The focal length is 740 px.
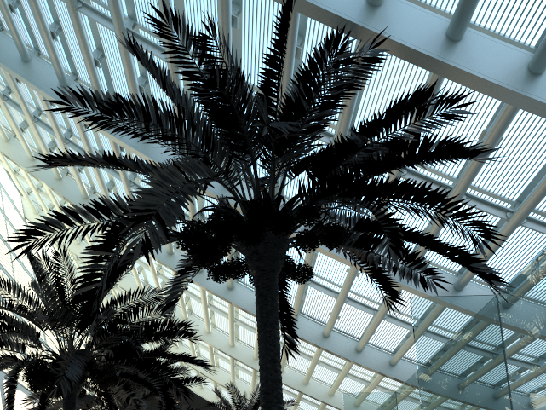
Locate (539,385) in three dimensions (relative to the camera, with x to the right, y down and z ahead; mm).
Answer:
(1340, 900, 3632)

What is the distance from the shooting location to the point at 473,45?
8528mm

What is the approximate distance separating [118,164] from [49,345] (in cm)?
1888

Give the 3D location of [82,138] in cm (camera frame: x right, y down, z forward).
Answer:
(-423, -143, 1697)

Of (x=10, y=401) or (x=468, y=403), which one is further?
(x=10, y=401)

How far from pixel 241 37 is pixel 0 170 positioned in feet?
53.8

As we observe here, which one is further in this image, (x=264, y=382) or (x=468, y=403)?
(x=264, y=382)

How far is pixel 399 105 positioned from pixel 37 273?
7.78 metres

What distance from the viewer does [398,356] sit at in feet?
60.4

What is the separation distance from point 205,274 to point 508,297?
53.8 ft

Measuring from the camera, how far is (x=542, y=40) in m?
8.53

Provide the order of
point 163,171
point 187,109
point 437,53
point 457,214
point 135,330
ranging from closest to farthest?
point 163,171 → point 187,109 → point 457,214 → point 437,53 → point 135,330

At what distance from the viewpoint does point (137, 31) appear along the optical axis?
494 inches

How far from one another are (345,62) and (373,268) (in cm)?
349

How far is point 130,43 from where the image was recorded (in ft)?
25.9

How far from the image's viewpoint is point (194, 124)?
8.08 meters

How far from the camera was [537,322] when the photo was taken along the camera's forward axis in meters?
3.69

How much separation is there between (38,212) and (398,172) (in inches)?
752

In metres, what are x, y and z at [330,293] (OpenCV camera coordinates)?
(1.33, 2.03, 16.95)

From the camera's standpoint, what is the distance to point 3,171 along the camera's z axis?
25620 millimetres

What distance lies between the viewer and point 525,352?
12.6ft

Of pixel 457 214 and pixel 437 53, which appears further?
pixel 437 53

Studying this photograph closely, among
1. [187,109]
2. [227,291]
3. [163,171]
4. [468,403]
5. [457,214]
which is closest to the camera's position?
[468,403]
